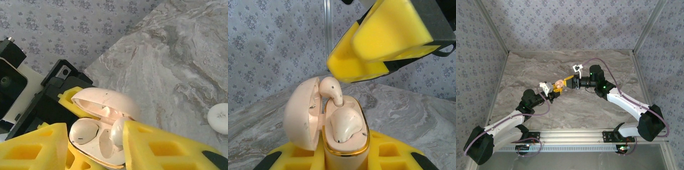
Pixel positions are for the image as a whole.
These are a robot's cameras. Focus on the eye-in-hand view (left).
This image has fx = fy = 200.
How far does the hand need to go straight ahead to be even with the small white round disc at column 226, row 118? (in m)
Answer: About 0.159 metres
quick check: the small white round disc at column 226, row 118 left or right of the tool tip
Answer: Right
